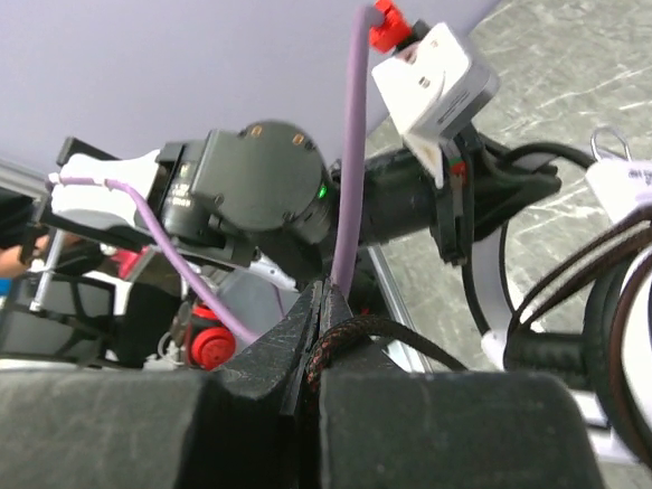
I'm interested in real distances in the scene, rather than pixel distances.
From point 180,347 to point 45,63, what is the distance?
0.65m

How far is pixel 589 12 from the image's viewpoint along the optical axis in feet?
1.86

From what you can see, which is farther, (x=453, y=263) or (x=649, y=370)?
(x=453, y=263)

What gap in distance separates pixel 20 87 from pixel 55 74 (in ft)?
0.18

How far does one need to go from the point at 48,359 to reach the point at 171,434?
2.44m

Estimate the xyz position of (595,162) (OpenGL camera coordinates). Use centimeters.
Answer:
(14.4, 4.3, -22.7)

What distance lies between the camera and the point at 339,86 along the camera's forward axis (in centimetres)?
75.9

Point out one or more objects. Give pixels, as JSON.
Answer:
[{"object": "black cable", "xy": [359, 329]}]

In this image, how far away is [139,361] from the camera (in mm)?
2112

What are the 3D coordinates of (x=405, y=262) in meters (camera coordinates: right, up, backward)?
(0.122, -0.027, -0.671)

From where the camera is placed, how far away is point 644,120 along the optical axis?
0.47 m

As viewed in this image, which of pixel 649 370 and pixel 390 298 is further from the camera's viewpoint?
pixel 390 298

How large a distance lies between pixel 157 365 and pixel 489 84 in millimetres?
2189

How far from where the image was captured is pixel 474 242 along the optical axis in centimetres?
31.1

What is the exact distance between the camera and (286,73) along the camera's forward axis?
718 mm

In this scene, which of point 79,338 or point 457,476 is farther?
point 79,338

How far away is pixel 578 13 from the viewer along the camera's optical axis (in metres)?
0.58

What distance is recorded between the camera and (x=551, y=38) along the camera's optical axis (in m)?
0.60
